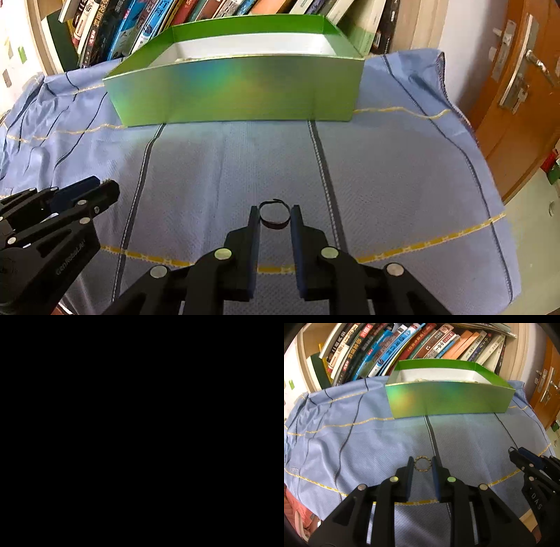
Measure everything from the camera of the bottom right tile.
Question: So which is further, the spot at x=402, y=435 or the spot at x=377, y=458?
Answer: spot at x=402, y=435

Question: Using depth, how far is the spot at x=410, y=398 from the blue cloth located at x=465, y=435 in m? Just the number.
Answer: 0.113

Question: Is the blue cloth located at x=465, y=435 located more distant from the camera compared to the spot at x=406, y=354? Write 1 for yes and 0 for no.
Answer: 0

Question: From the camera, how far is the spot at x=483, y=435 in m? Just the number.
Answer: 0.173

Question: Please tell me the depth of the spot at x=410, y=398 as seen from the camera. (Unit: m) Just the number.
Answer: 0.170

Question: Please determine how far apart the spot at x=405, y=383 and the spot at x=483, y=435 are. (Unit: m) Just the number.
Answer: 0.161

